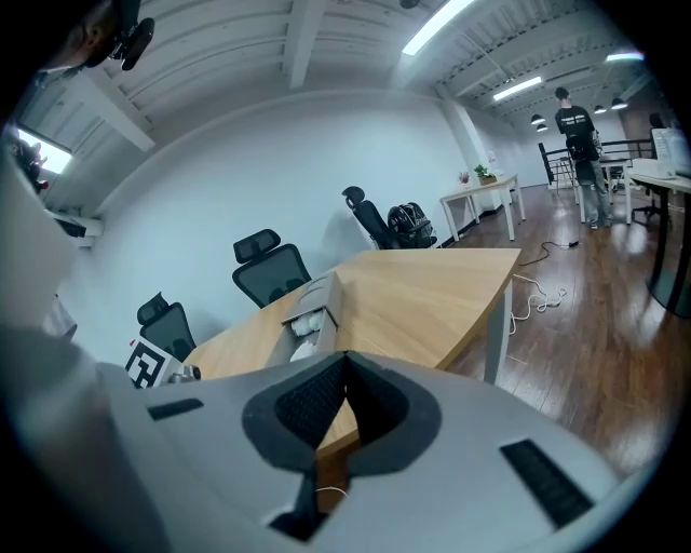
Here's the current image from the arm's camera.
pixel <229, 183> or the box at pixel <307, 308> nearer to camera box at pixel <307, 308>
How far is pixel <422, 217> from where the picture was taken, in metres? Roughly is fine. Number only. 1.45
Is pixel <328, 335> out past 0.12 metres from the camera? Yes.
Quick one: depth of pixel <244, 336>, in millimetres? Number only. 564
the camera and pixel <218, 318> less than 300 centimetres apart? Yes.
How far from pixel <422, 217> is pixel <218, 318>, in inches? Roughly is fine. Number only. 90
